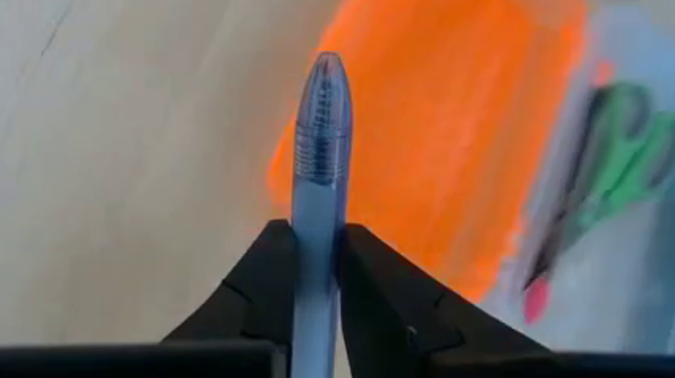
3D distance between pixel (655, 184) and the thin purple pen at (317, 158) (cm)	35.5
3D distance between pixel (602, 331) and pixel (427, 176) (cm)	15.8
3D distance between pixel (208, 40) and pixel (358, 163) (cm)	10.4
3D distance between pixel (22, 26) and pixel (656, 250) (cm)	40.1
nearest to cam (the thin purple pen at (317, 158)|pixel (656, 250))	thin purple pen at (317, 158)
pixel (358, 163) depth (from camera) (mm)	285
